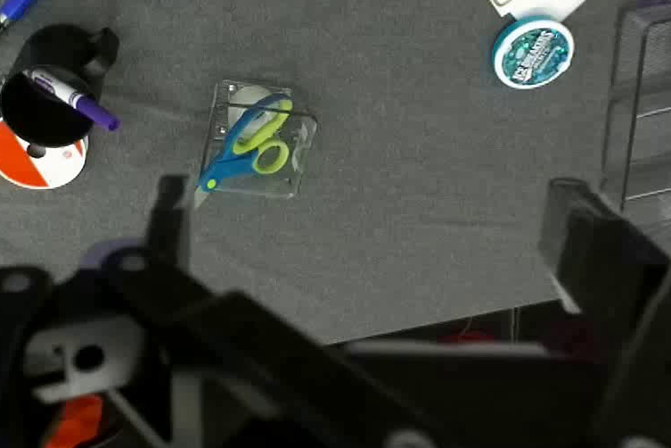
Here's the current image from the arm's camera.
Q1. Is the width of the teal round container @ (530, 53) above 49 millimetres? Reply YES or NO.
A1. YES

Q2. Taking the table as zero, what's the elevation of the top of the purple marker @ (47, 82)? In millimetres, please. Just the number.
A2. 133

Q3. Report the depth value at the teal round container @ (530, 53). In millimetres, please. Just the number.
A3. 672

